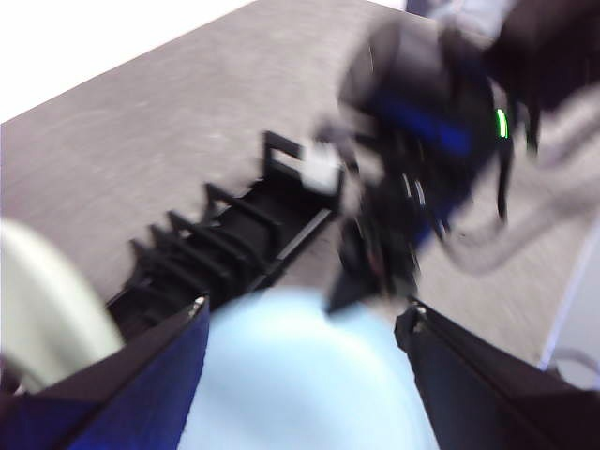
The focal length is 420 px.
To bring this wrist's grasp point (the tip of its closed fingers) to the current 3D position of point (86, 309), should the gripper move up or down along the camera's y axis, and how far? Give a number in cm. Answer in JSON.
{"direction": "down", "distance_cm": 2.1}

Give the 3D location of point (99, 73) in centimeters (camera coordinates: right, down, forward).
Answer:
(-36.7, -27.0, 75.8)

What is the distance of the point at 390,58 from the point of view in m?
0.233

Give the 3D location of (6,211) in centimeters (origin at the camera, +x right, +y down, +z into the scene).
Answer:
(-38.2, -1.8, 54.2)

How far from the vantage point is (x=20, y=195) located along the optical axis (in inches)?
22.02

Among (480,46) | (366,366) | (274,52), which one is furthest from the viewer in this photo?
(274,52)

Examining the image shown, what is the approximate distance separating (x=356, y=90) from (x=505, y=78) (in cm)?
8.5

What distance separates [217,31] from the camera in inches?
33.67

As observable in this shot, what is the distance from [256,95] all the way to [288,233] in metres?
0.315

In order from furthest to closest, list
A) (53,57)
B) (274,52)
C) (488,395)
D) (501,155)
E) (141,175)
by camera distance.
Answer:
(274,52)
(53,57)
(141,175)
(501,155)
(488,395)

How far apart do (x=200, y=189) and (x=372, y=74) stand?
371 millimetres

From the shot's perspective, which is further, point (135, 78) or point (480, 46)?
point (135, 78)

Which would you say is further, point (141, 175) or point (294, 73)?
point (294, 73)

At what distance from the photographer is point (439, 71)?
238mm

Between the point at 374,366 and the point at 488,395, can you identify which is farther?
the point at 374,366

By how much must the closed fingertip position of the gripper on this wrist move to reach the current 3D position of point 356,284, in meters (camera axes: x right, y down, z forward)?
(0.037, 0.015, 0.200)

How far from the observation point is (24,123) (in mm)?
659

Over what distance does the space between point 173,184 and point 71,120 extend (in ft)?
0.767

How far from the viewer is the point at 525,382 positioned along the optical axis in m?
0.082

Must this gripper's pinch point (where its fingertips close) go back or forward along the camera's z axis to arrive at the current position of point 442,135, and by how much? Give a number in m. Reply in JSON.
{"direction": "forward", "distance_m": 0.132}

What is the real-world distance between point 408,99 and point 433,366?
0.573 ft

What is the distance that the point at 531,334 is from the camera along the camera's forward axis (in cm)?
43.1

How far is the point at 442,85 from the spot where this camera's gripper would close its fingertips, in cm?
17.6

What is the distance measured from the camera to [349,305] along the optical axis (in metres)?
0.330

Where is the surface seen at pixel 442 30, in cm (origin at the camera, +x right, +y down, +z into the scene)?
(7.9, -11.3, 24.8)

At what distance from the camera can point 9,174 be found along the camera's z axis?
1.919ft

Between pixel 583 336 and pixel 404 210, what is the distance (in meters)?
0.282
